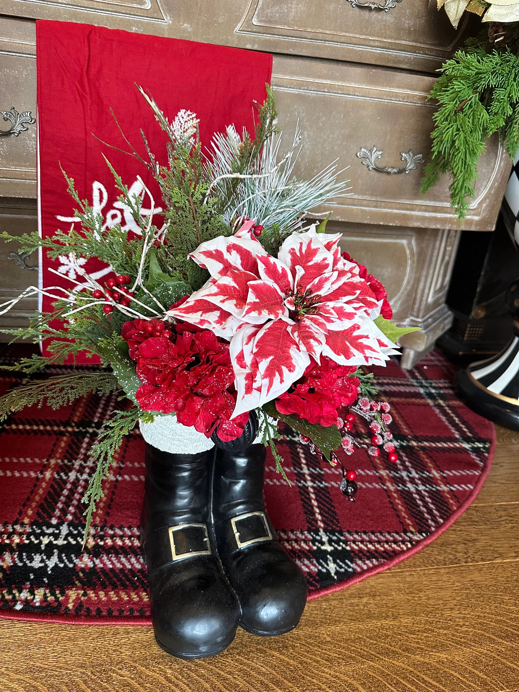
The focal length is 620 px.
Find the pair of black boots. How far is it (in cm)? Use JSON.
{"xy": [213, 553], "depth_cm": 84.0}
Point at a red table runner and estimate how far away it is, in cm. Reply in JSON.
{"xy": [108, 84], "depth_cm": 101.7}
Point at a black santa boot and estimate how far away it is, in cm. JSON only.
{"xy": [184, 556], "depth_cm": 79.7}
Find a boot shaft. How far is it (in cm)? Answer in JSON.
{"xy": [176, 488], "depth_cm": 82.1}
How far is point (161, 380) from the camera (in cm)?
66.6
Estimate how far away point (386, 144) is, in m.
1.199
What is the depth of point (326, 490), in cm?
105.5
